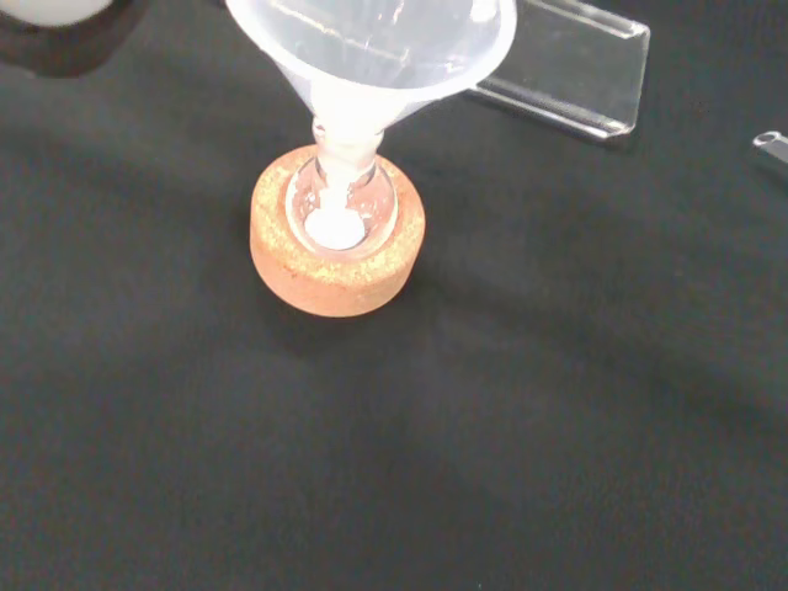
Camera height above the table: 30.5 cm
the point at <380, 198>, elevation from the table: 4.5 cm
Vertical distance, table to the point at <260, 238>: 2.6 cm
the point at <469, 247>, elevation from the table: 0.0 cm
